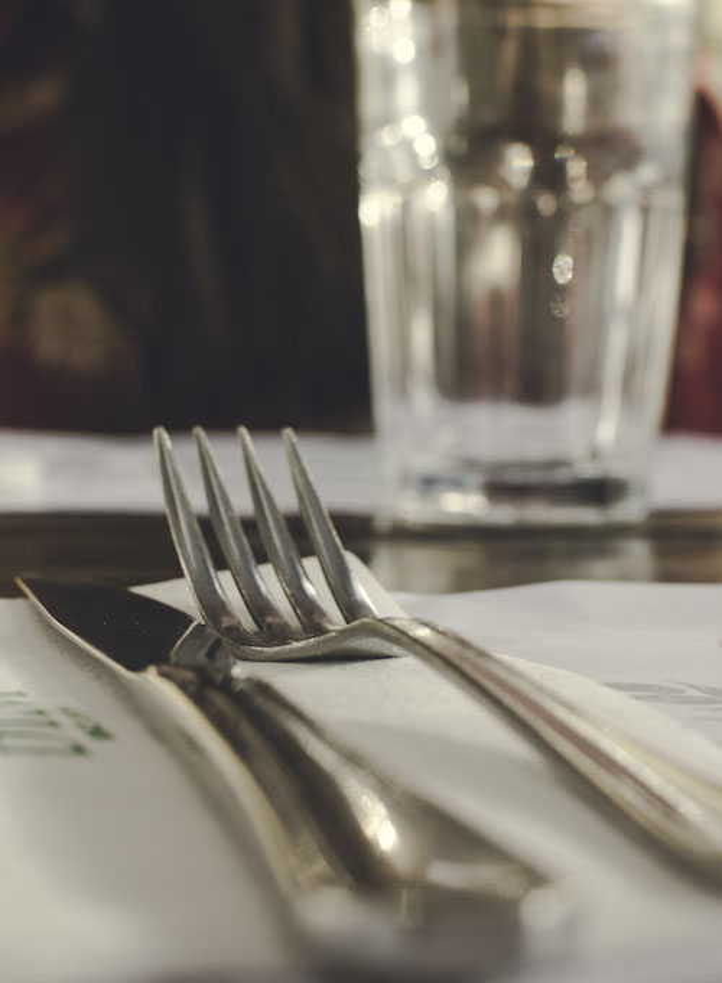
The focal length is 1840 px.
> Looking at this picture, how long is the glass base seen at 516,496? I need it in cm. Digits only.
5.9
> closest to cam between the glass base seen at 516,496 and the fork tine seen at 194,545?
fork tine
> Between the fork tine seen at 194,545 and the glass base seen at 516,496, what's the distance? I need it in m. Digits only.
0.145
